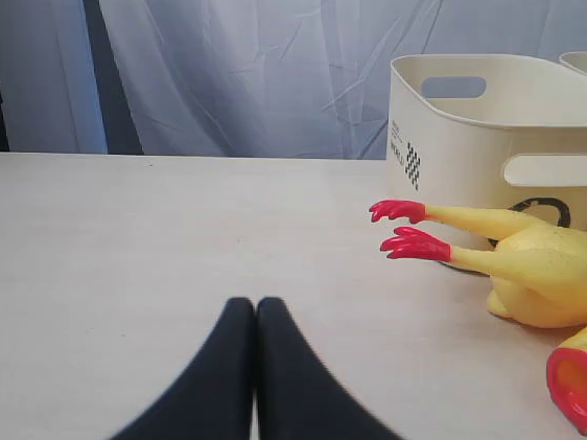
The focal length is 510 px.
Lining my fingers up with the red feet at pixel <411, 231> takes a sideways move of 11.0 cm to the right.
The fingertips would draw level with the red feet at pixel <411, 231> after a forward move of 22.9 cm.
